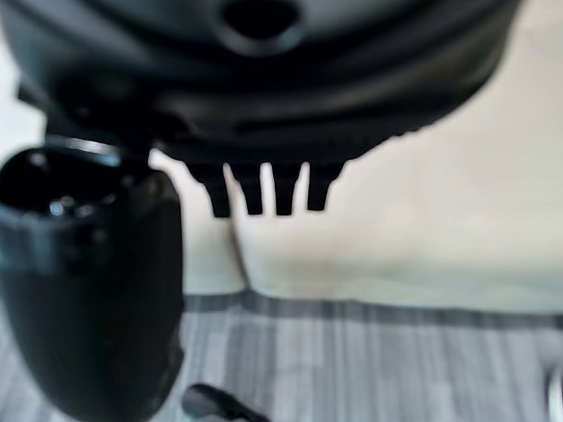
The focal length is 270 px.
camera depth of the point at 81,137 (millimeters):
65
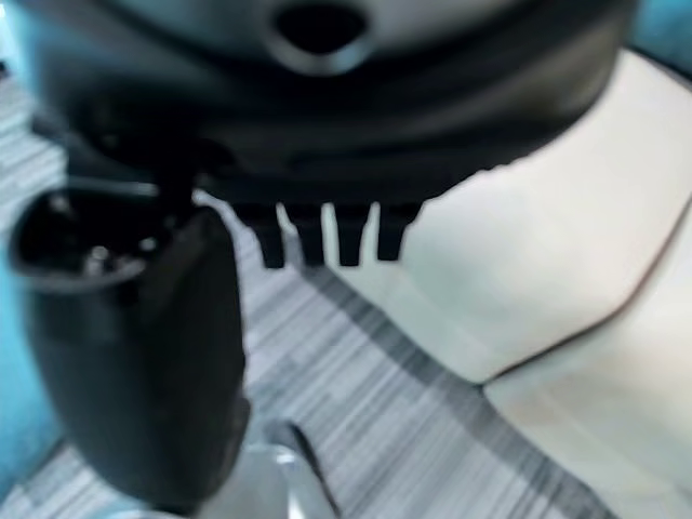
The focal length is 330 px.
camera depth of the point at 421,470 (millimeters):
535
